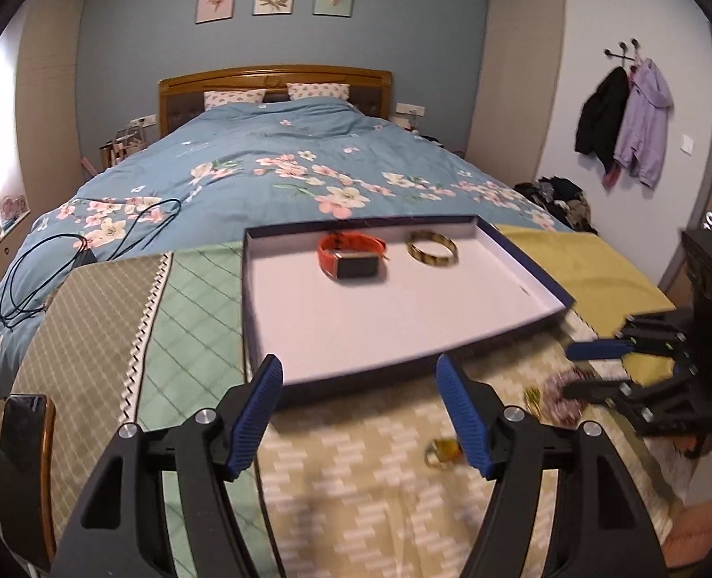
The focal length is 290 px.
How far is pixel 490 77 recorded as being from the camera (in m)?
1.800

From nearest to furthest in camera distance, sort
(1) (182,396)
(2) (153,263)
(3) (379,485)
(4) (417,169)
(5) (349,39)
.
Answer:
(3) (379,485)
(1) (182,396)
(2) (153,263)
(4) (417,169)
(5) (349,39)

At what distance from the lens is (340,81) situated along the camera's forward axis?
1.726m

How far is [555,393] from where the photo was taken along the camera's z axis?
18.2 cm

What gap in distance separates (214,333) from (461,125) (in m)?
2.761

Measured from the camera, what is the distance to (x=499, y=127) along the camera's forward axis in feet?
6.244

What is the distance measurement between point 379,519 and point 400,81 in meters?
2.546

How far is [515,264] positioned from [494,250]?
1.56 inches

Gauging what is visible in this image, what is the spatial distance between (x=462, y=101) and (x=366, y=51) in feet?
3.188

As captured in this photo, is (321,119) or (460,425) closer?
(460,425)

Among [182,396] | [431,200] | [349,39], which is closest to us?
[182,396]

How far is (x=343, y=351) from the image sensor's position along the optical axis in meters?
0.206

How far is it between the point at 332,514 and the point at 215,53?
96.94 inches

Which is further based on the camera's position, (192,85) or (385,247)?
(192,85)

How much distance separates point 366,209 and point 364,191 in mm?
109

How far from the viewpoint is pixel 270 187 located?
1.770 ft

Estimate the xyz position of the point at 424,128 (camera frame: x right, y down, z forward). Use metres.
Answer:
(0.597, -1.392, 2.203)

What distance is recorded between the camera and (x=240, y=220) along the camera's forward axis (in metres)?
0.454

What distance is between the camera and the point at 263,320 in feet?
0.724

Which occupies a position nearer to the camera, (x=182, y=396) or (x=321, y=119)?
(x=182, y=396)

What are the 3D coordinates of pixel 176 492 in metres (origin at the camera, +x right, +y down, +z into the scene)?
(-0.099, 0.113, 0.107)

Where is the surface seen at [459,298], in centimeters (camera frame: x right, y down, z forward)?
(9.8, 1.0, 26.5)

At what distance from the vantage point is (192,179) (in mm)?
671
